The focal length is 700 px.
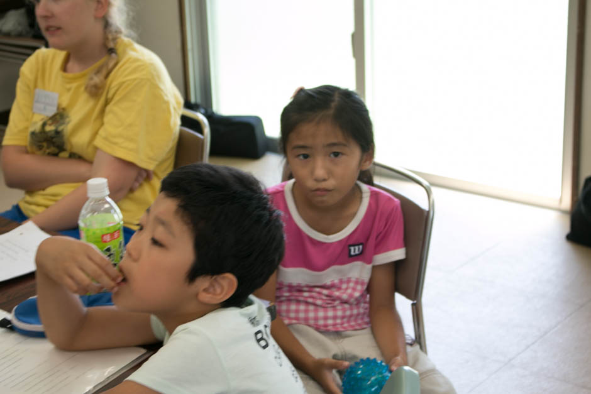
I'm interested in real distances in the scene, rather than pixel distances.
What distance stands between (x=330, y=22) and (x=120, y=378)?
3461mm

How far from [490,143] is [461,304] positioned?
1325 millimetres

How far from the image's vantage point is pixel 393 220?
155 cm

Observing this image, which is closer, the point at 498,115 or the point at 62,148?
the point at 62,148

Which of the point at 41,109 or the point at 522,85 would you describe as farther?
the point at 522,85

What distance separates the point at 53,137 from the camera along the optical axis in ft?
6.57

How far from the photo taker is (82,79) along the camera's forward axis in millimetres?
1984

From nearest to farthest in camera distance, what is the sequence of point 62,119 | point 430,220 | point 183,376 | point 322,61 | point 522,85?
point 183,376
point 430,220
point 62,119
point 522,85
point 322,61

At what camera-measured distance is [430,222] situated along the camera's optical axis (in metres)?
1.51

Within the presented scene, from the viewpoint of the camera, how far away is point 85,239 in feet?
4.35

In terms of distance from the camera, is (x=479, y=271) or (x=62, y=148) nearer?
(x=62, y=148)

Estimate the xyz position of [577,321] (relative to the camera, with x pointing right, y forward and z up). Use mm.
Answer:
(1012, 2494, -447)

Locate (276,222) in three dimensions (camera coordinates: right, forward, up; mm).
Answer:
(-29, 1068, -39)

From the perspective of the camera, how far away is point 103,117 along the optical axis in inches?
77.1

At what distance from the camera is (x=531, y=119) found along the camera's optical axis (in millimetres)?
3512

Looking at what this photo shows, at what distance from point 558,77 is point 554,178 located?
51 cm

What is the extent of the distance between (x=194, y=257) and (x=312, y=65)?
3.50m

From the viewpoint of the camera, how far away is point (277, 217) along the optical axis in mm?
1077

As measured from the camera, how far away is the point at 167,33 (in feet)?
16.3

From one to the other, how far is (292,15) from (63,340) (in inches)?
141

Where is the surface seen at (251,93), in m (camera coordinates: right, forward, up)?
(-0.31, 4.82, 0.72)

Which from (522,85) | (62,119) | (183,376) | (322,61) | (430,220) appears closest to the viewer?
(183,376)

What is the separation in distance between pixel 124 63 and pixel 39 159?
37 centimetres
